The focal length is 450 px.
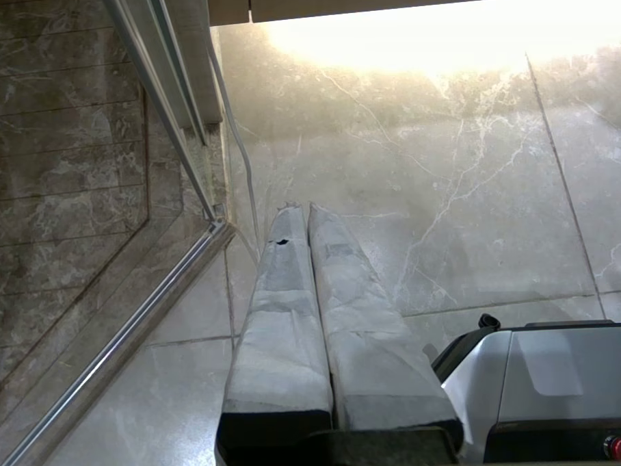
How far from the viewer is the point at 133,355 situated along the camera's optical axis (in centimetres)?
63.5

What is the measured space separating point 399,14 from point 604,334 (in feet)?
1.91

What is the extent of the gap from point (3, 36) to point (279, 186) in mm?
574

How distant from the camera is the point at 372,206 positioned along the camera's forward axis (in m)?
0.73

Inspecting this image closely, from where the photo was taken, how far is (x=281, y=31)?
2.576 ft

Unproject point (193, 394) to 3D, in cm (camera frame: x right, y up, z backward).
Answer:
(-17.3, -23.7, -63.0)

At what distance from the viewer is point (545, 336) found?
0.46 m

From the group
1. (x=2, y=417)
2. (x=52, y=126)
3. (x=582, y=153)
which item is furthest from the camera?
(x=582, y=153)

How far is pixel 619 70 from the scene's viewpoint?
837mm

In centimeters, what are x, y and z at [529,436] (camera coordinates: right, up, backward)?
(20.7, -19.4, -43.9)

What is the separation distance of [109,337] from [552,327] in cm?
55.6

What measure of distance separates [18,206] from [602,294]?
92.8 cm

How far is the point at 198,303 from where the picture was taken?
2.189 feet

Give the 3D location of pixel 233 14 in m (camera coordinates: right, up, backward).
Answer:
(-0.099, 0.276, -0.554)

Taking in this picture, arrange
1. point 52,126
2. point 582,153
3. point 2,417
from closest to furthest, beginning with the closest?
point 2,417 → point 52,126 → point 582,153

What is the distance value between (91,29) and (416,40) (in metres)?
0.59

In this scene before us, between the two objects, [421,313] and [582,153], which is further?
[582,153]

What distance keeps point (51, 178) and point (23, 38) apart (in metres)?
0.29

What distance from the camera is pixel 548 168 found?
77.4 cm

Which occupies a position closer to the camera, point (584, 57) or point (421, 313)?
point (421, 313)

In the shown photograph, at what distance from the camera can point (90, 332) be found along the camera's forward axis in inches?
24.26

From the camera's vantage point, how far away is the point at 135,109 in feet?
2.42

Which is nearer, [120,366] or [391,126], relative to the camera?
[120,366]
